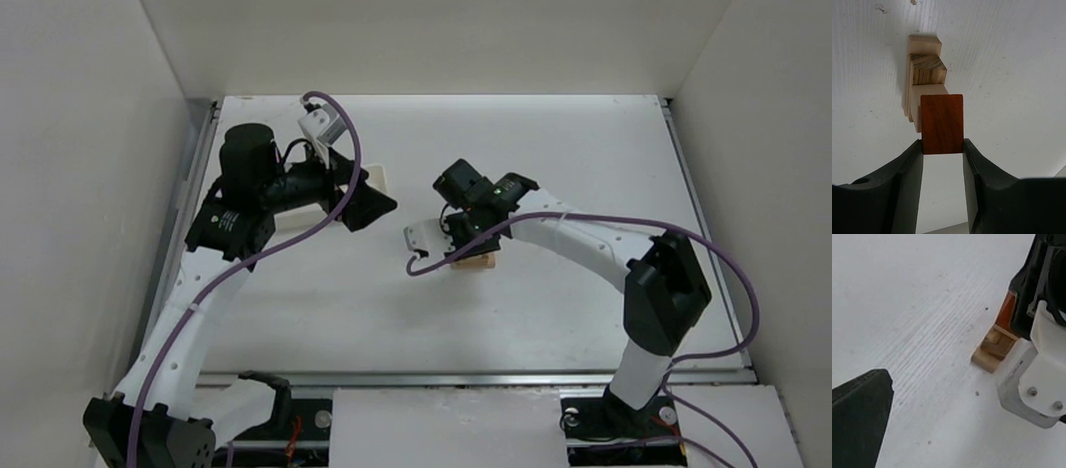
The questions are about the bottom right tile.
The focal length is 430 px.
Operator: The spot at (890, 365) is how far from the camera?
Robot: Approximately 46.6 centimeters
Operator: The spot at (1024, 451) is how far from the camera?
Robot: Approximately 44.8 centimeters
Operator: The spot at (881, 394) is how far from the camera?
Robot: Approximately 14.7 centimeters
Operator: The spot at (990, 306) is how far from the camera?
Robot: Approximately 50.5 centimeters
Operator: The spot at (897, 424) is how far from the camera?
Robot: Approximately 44.5 centimeters
